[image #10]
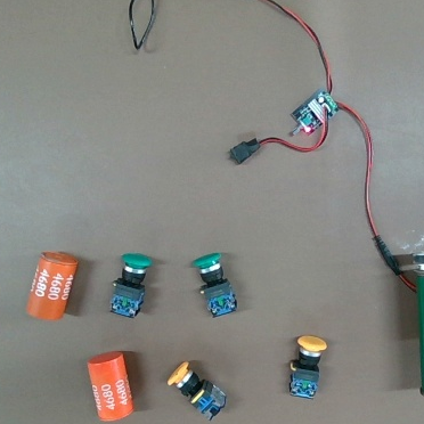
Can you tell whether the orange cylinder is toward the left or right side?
Left.
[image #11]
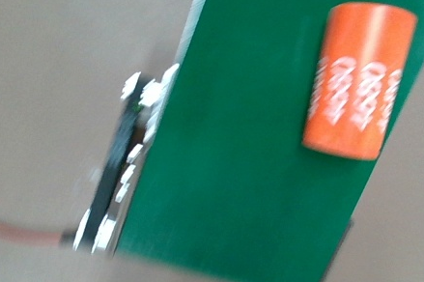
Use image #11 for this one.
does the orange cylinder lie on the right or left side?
Right.
